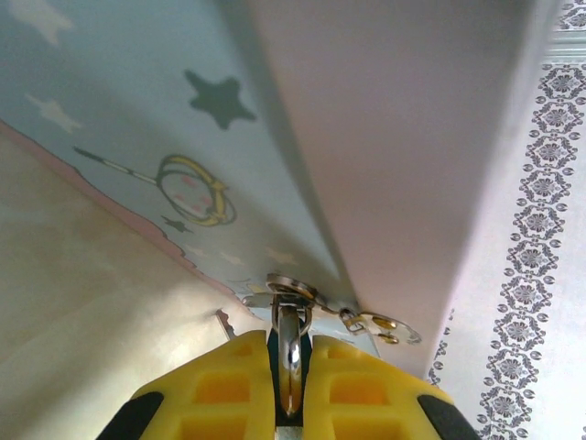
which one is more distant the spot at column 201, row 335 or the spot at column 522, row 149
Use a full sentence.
As for the spot at column 201, row 335 and the spot at column 522, row 149, the farther away is the spot at column 522, row 149.

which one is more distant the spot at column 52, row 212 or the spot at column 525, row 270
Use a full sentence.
As for the spot at column 52, row 212 and the spot at column 525, row 270, the farther away is the spot at column 525, row 270.

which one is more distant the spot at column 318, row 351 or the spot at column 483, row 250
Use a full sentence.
As for the spot at column 318, row 351 and the spot at column 483, row 250, the farther away is the spot at column 483, row 250.

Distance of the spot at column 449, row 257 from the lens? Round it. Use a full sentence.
In this image, the depth of the spot at column 449, row 257 is roughly 0.06 metres.

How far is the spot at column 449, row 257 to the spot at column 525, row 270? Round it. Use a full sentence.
The vector from the spot at column 449, row 257 to the spot at column 525, row 270 has a length of 0.64 metres.

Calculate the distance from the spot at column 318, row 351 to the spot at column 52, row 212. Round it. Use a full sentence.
The segment joining the spot at column 318, row 351 and the spot at column 52, row 212 has a length of 0.06 metres.

